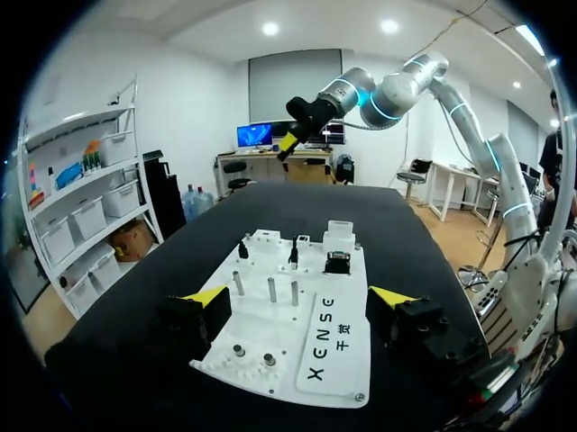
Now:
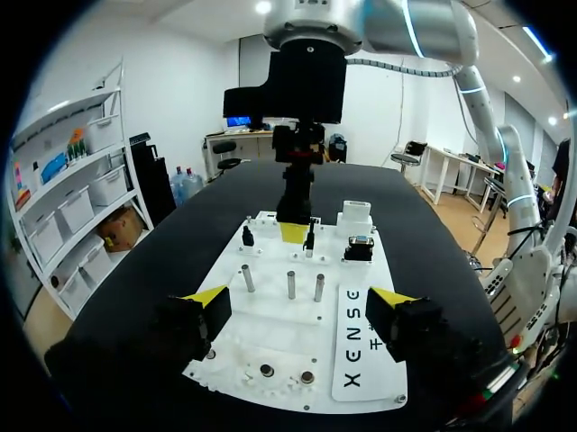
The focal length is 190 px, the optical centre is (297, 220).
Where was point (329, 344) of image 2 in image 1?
[299, 341]
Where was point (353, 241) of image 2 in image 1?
[331, 256]
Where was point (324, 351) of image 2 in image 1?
[294, 346]
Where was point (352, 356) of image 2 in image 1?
[319, 354]
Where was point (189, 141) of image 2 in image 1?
[201, 160]
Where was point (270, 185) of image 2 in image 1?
[271, 206]
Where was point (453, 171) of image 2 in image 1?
[460, 186]
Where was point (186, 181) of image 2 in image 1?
[197, 199]
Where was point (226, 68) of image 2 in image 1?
[237, 88]
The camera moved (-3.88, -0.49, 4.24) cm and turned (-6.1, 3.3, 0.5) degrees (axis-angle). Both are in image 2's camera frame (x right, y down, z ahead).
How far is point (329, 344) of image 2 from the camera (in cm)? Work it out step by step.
In image 1: (299, 341)
Lens distortion: too large to triangulate
Depth by eye: about 15.8 cm
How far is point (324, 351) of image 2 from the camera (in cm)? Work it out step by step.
In image 1: (294, 346)
Lens distortion: too large to triangulate
Depth by eye: about 15.1 cm
